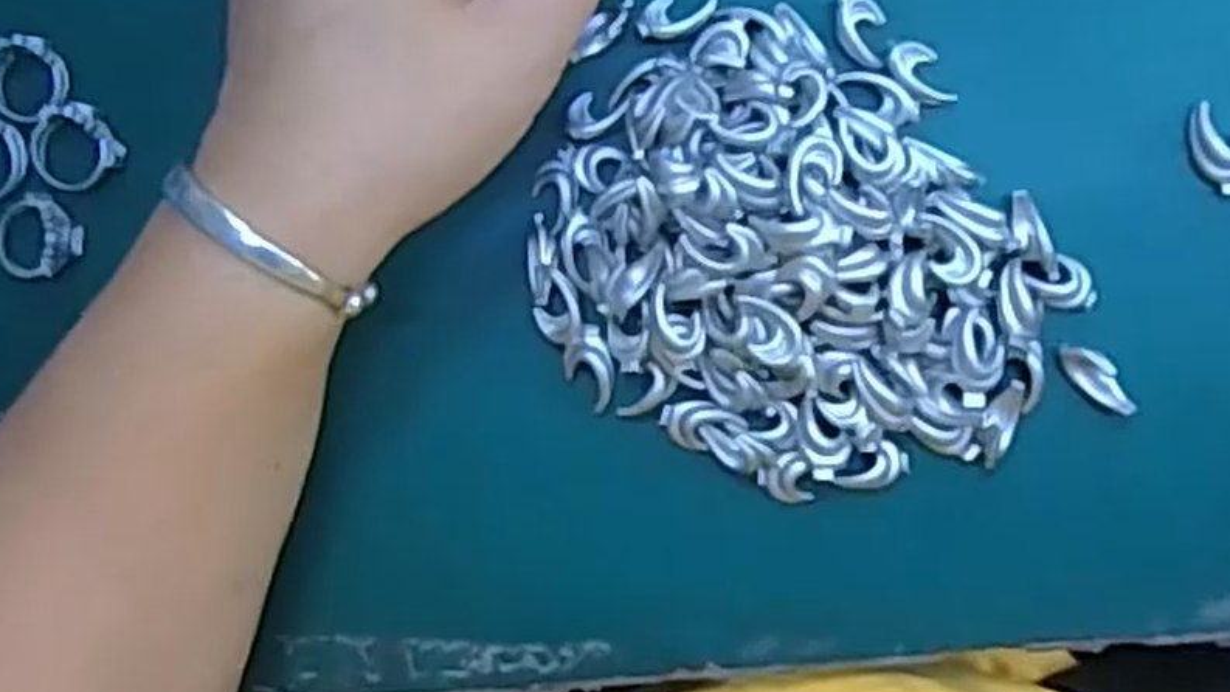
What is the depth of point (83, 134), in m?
0.292
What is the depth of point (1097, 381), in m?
0.266
